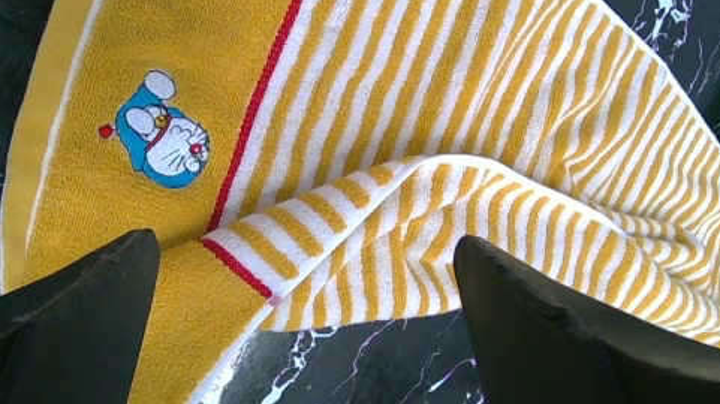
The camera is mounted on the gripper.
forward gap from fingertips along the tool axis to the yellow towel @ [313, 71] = 13.4 centimetres
